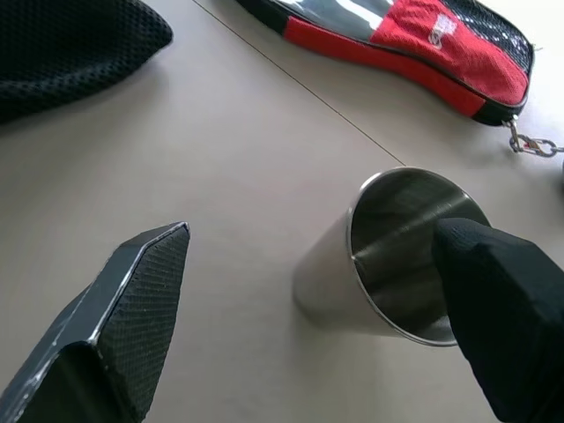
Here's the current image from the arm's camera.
How much distance separates the camera from the surface at (x=216, y=64) (cm)? -> 22.2
Compute the norm of the vector from the surface at (x=35, y=90) to the surface at (x=216, y=64). Measure in cm. -> 10.2
Tell me whether the surface at (x=100, y=285) is closer to the camera than the surface at (x=35, y=90). -> Yes
Need to know if the surface at (x=268, y=198) is further from the camera than the surface at (x=321, y=132). -> No
how far is the surface at (x=321, y=132) from the surface at (x=163, y=112) in real life
Measure in cm. -> 9.7
In this image, which is closer: the surface at (x=163, y=112) or the surface at (x=246, y=332)? -> surface at (x=246, y=332)
